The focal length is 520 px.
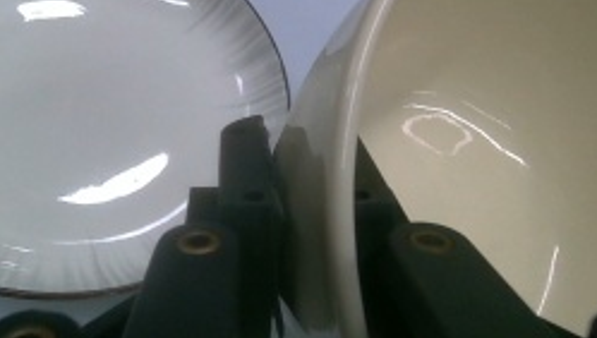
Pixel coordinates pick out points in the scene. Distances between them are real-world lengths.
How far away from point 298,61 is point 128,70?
9.6 centimetres

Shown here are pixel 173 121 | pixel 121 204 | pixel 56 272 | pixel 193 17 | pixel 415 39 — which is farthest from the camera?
pixel 193 17

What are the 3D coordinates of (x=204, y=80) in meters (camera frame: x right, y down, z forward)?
(-0.044, -0.042, 0.239)

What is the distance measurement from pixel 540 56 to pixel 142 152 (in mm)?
152

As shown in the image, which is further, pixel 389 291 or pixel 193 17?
pixel 193 17

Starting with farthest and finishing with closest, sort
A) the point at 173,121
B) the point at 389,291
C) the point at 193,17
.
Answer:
the point at 193,17
the point at 173,121
the point at 389,291

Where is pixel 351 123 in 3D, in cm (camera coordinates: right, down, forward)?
(0.7, -0.6, 7.1)

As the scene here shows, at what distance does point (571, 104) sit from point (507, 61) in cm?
1.7

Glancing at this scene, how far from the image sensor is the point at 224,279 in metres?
0.063

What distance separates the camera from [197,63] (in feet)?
0.792

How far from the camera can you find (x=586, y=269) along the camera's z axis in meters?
0.122

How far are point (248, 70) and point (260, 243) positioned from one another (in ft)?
0.569

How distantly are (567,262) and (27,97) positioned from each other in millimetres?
194

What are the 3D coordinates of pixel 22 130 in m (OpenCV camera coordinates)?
(-0.110, -0.015, 0.196)

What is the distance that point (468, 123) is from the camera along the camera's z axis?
0.139 m

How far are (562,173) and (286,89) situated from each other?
0.412ft

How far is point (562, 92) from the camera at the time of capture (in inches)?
4.93

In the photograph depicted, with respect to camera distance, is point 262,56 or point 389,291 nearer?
point 389,291

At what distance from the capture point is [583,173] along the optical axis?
0.125 meters

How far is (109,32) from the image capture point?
0.229 m

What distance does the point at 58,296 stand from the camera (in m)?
0.159

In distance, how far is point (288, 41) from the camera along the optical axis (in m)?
0.285

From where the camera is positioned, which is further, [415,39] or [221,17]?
[221,17]
